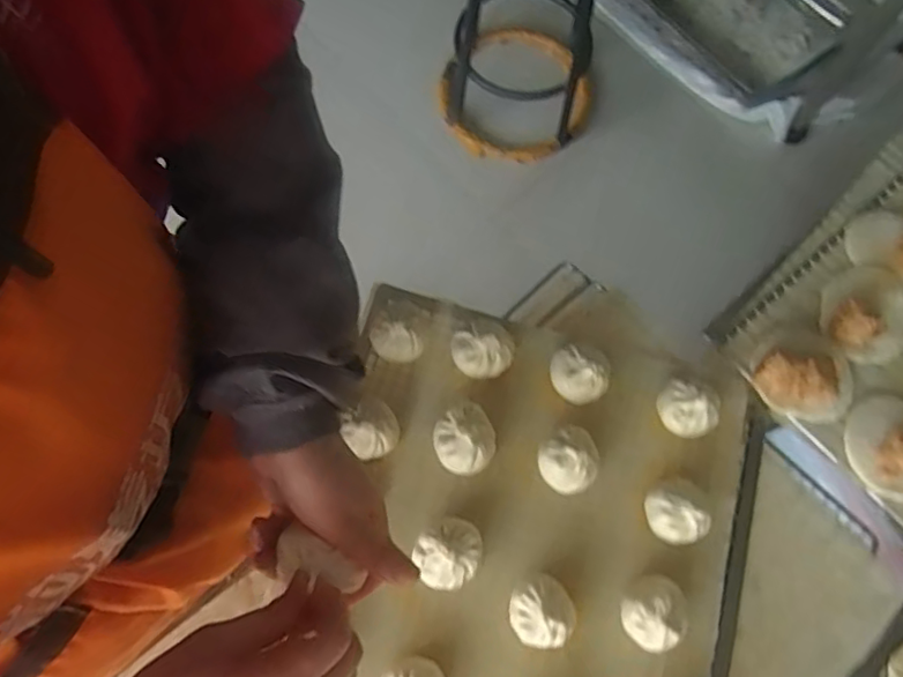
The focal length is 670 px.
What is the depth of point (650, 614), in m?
0.538
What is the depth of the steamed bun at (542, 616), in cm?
55.1
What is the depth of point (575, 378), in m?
0.608
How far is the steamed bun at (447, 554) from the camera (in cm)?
57.3
